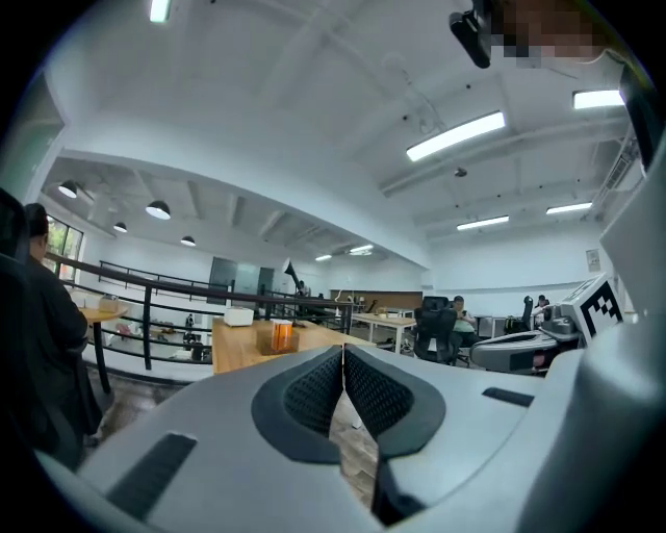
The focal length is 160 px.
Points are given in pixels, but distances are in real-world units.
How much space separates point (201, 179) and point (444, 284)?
231.57 inches

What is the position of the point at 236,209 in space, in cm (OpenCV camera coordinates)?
(-336.3, -192.0, 458.4)

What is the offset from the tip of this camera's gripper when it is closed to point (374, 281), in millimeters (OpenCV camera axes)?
(1385, 498, 5834)

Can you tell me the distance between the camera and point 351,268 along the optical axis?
21.691 ft

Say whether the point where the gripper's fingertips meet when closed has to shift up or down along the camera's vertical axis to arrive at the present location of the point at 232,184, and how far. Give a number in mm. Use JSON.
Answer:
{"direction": "up", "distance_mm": 967}

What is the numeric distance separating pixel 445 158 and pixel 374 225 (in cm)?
180.7

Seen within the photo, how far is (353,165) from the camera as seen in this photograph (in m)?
2.758

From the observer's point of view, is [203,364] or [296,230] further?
[296,230]

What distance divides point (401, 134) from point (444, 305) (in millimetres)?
2649

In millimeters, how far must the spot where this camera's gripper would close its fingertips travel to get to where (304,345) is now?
971

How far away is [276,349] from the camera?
754mm

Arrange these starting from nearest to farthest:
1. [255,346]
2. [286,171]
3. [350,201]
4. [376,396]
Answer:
[376,396], [255,346], [286,171], [350,201]

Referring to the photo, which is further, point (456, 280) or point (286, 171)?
point (456, 280)

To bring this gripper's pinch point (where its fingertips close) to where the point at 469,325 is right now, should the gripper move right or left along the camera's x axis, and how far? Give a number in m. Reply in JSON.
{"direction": "right", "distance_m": 2.193}

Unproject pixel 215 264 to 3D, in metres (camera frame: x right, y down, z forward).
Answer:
(-4.688, -0.089, 5.219)

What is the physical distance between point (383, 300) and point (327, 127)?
5.332 meters

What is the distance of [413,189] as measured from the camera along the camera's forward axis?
3163 millimetres

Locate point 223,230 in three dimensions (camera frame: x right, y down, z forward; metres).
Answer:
(-4.429, -1.422, 5.267)

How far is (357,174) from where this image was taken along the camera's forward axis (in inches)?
111.24

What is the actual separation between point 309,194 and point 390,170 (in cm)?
187.7

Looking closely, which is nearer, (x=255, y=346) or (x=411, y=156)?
(x=255, y=346)

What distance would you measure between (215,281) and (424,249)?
7.411m

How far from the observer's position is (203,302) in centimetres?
492.9

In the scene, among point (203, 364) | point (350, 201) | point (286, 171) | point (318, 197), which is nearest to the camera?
point (203, 364)

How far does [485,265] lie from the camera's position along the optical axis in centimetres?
354.1

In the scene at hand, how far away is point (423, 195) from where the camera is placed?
3.271 metres

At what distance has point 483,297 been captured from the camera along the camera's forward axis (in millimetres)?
3490
